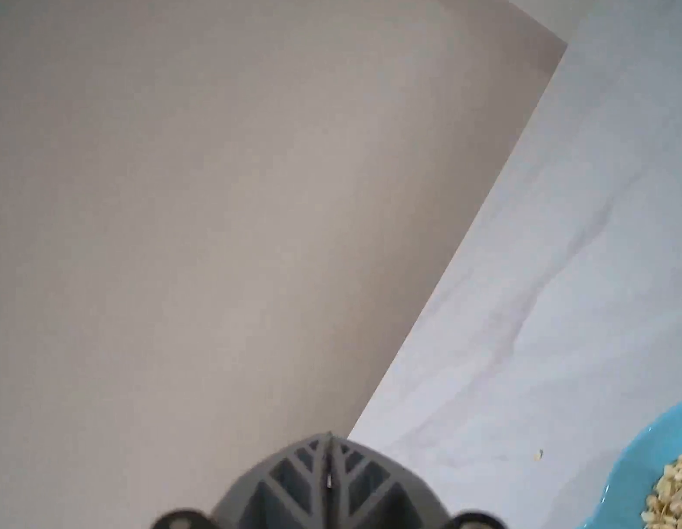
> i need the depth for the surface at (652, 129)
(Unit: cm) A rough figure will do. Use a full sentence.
Measured from the camera, the surface at (652, 129) is 41 centimetres away.
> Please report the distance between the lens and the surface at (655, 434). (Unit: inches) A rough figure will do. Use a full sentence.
The estimated depth of the surface at (655, 434) from the camera is 7 inches.
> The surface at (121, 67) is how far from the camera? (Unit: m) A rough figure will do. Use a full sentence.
The camera sees the surface at (121, 67) at a depth of 0.85 metres.
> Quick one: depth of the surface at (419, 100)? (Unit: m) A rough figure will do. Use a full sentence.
Relative to the camera, the surface at (419, 100) sits at a depth of 0.93 metres.
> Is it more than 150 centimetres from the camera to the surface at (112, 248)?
No.
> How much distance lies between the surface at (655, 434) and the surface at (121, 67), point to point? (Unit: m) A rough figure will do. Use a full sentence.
The distance from the surface at (655, 434) to the surface at (121, 67) is 1.02 metres.
